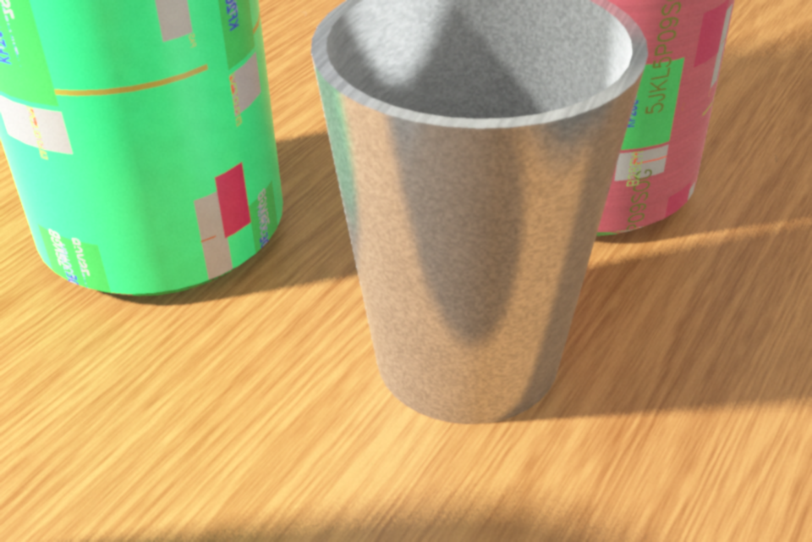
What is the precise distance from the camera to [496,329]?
206mm

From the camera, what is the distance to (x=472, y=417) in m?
0.229

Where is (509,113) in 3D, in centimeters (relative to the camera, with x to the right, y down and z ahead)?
(2.4, -3.7, 23.0)

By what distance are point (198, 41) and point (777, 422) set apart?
16.1 cm

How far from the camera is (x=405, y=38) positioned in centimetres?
21.8

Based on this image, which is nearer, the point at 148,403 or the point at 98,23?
the point at 98,23

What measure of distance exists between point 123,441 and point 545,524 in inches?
3.89

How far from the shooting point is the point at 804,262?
0.274 m

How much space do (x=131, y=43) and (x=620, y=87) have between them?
0.354 feet

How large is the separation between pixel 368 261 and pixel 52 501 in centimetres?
8.8

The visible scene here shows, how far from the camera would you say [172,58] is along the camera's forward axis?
0.222m

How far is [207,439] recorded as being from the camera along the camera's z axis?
22.8 centimetres

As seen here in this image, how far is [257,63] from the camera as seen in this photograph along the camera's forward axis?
0.814 ft

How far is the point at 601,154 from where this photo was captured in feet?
0.601

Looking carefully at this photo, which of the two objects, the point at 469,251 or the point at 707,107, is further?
the point at 707,107

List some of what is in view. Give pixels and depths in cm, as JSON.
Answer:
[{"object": "cup", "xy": [474, 191], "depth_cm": 17.7}]

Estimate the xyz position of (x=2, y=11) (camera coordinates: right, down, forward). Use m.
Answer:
(-0.087, -0.056, 0.211)

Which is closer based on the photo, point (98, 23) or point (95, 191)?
point (98, 23)
